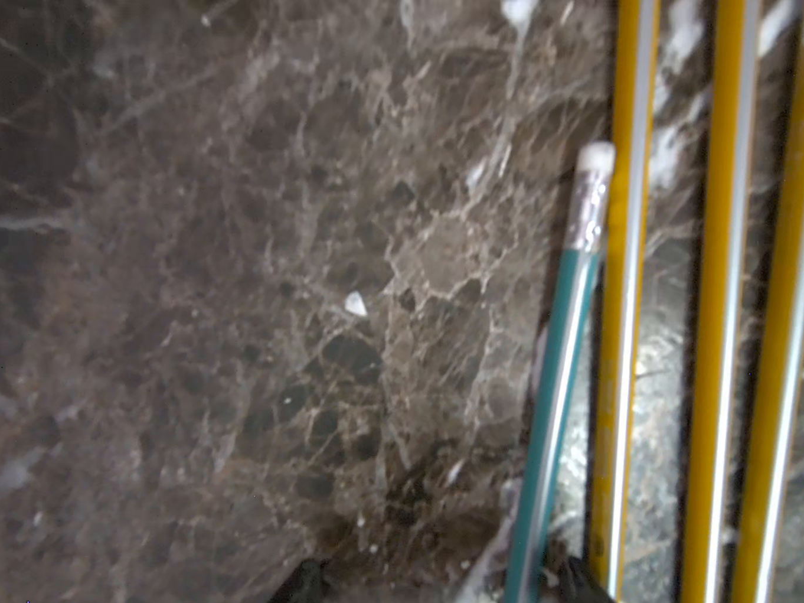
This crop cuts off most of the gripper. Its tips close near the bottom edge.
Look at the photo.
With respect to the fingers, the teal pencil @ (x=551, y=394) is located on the right.
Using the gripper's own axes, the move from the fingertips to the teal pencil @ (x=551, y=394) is 2.5 cm right, 4.1 cm up and 1.3 cm forward.
